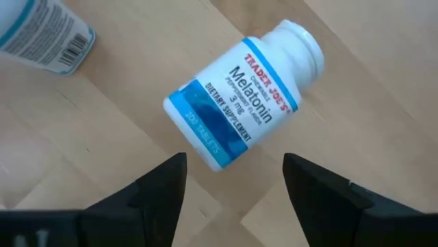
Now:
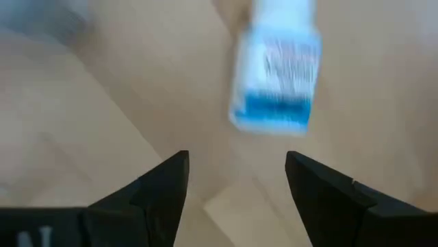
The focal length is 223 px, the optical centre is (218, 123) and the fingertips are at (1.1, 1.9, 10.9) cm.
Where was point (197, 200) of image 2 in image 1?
[233, 213]
